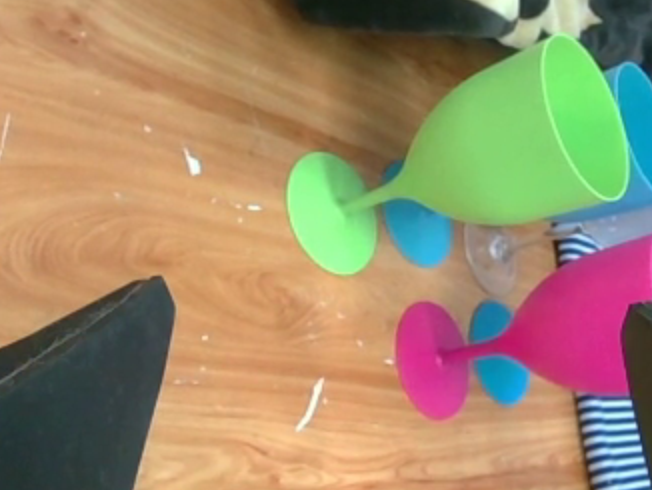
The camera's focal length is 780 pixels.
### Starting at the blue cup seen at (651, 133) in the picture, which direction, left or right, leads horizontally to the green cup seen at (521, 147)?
left

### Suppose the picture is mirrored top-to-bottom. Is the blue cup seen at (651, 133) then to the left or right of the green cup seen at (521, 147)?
right

